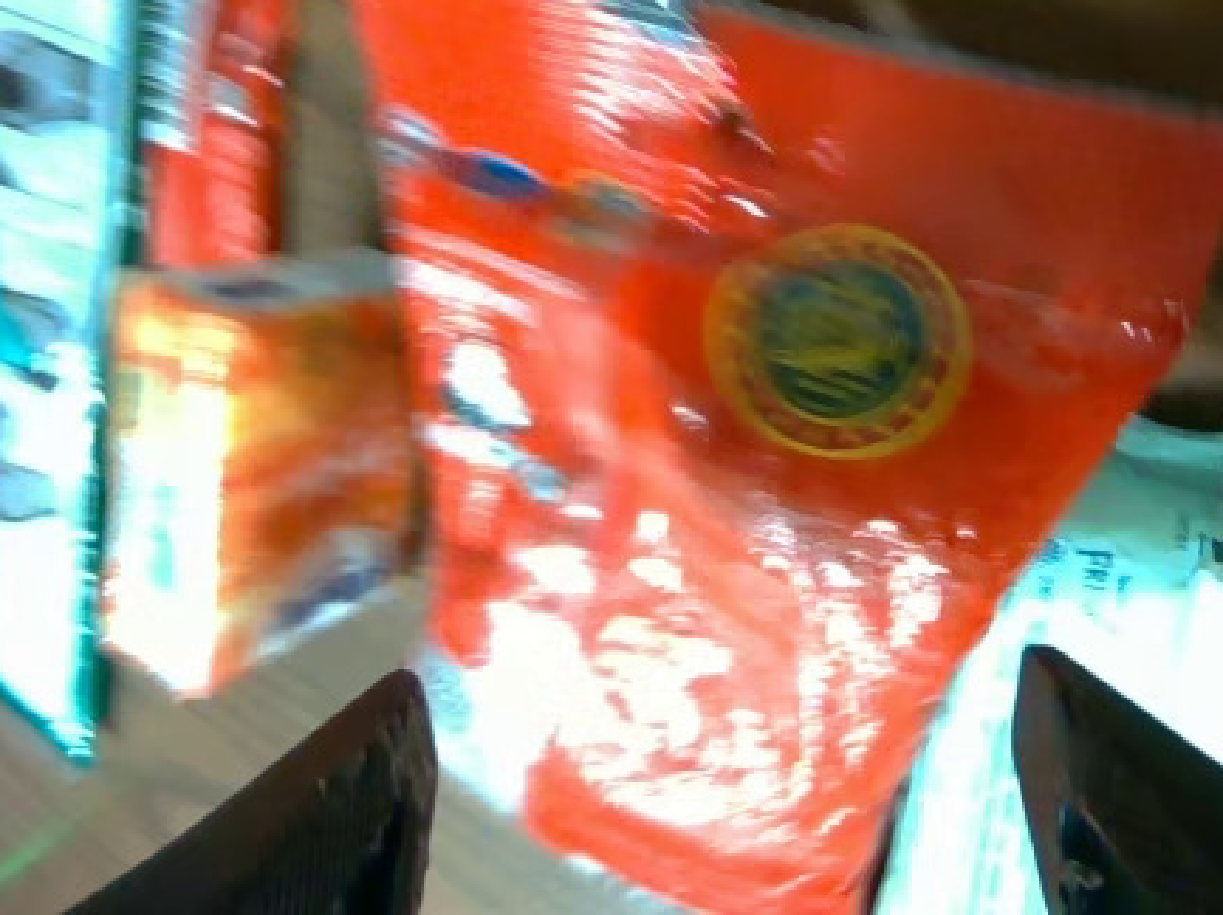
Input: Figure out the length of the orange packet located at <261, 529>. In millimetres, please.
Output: That's around 71 mm.
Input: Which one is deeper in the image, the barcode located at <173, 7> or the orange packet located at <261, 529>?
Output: Probably the barcode.
